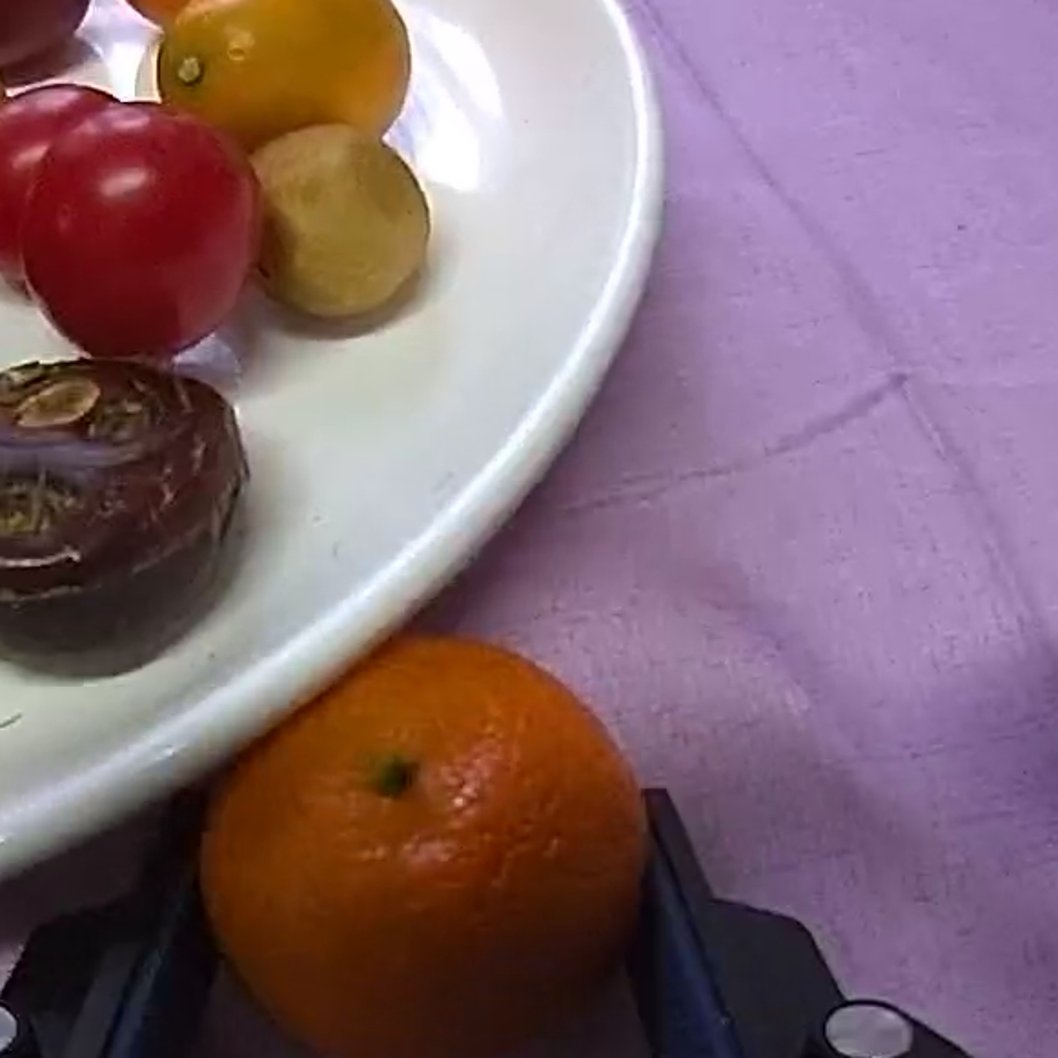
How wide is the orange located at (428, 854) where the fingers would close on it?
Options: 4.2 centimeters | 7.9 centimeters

4.2 centimeters

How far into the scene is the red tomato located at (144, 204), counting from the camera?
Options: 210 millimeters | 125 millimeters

125 millimeters

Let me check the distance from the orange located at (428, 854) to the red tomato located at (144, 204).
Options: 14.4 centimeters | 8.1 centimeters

8.1 centimeters

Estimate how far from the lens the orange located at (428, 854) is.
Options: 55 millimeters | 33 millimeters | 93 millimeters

93 millimeters

